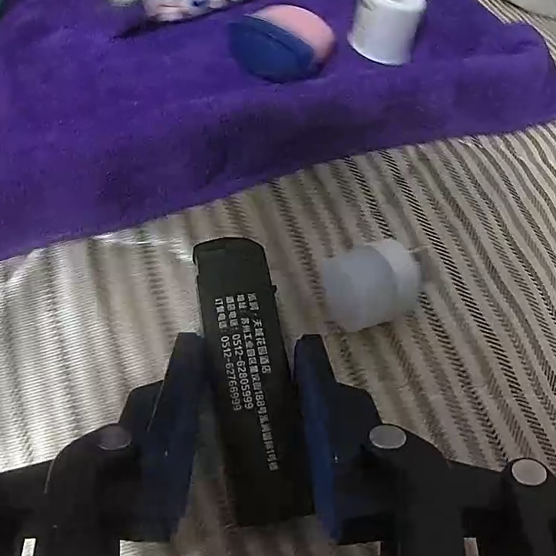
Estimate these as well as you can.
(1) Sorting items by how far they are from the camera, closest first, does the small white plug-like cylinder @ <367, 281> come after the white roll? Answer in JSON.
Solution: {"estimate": "no"}
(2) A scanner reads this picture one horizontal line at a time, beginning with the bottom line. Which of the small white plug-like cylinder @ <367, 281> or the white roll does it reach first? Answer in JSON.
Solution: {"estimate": "the small white plug-like cylinder"}
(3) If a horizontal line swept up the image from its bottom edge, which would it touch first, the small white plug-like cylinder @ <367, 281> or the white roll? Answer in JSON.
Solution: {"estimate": "the small white plug-like cylinder"}
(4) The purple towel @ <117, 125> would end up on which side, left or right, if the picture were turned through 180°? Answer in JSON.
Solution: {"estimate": "right"}
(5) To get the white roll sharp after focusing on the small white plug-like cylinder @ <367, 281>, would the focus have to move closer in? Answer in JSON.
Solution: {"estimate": "no"}
